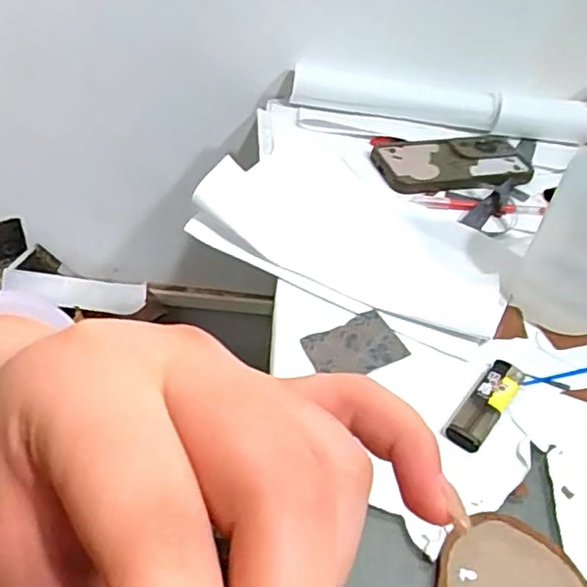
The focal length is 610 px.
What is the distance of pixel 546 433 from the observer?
0.40 meters

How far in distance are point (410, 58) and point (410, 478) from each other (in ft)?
2.04

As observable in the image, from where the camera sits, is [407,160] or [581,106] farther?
[581,106]

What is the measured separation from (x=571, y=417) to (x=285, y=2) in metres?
0.46

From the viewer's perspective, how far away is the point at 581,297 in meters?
0.47

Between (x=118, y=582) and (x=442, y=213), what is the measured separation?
50.7 centimetres

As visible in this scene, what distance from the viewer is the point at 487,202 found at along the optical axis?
1.890 feet

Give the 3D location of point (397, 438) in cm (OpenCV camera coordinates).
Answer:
(2.6, 3.6, 15.1)

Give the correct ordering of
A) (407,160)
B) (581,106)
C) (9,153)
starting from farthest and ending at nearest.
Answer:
1. (9,153)
2. (581,106)
3. (407,160)

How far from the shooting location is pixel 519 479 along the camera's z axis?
0.37 m

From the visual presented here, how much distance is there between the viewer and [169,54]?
78.1 centimetres

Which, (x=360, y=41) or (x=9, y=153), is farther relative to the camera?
(x=9, y=153)

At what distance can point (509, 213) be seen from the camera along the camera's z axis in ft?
1.90

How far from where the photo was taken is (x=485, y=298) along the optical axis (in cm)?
48.7

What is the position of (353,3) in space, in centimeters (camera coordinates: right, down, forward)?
(5.5, -26.8, 56.6)

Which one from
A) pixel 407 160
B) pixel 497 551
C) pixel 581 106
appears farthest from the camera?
pixel 581 106

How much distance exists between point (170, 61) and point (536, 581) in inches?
27.94

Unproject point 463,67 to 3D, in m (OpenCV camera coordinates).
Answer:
(0.193, -0.256, 0.697)

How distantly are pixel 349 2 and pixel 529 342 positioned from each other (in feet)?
1.14

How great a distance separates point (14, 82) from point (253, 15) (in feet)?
0.92

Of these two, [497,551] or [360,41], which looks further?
[360,41]

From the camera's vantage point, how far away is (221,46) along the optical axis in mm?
716

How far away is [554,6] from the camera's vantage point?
0.60 m
